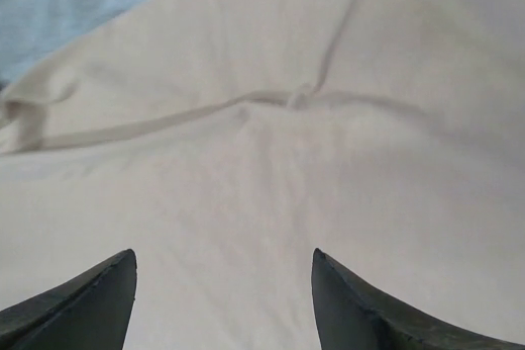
- Estimate the distance between the fingertips and the wrinkled tan t-shirt seen at 260,116. (in m)
= 0.161
